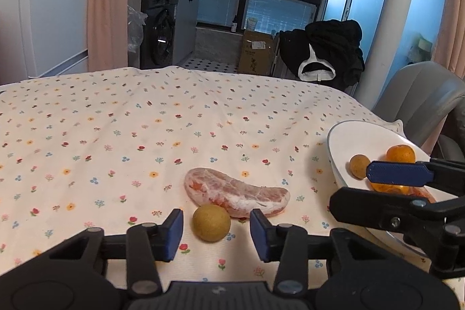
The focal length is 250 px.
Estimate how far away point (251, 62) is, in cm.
227.8
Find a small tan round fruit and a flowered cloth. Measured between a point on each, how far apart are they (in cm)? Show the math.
Small tan round fruit: pixel (212, 222), depth ≈ 16.4 cm
Flowered cloth: pixel (61, 156), depth ≈ 21.1 cm
Offset in the image plane ≈ 15.6 cm
Depth offset = 21.1 − 16.4 = 4.7 cm
Distance = √(offset in the image plane² + depth offset²) = √(15.6² + 4.7²) = 16.3 cm
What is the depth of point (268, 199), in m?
0.191
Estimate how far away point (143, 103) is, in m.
0.304
